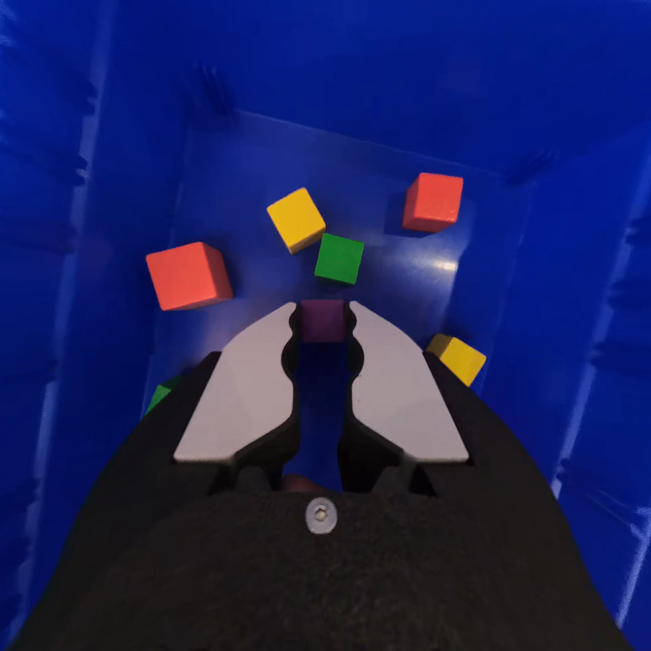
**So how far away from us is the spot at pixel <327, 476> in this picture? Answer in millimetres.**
around 157 mm

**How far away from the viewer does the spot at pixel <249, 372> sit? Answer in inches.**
around 3 in

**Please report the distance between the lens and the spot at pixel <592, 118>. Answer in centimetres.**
around 10 cm

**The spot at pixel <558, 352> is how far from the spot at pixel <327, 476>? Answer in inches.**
around 5 in

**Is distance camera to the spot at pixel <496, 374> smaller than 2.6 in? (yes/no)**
no

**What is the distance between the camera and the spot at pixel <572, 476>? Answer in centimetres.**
around 10 cm

